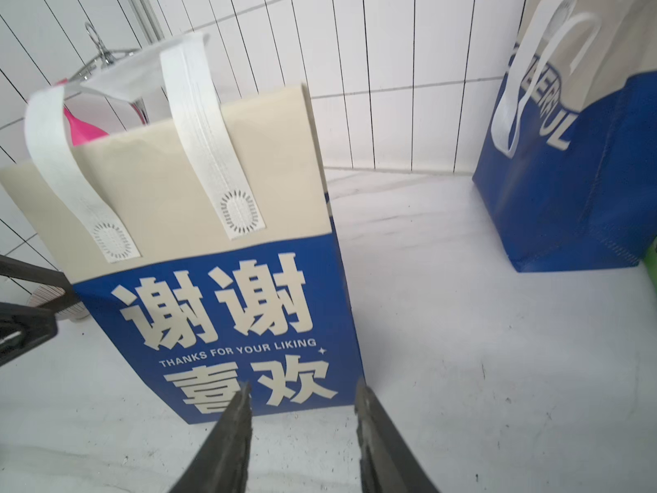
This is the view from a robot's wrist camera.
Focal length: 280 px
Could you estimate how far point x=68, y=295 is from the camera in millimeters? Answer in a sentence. The camera is 163 millimetres from point x=68, y=295.
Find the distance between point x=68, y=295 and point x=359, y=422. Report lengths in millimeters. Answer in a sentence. I get 194 millimetres.
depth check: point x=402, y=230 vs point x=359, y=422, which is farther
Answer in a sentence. Point x=402, y=230, it's more distant.
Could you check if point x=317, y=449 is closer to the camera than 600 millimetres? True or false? True
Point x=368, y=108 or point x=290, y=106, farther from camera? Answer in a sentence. That would be point x=368, y=108.
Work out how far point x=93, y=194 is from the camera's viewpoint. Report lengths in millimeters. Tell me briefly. 146 millimetres or so.
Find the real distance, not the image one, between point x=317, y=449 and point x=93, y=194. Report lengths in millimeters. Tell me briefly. Straight line: 268 millimetres.
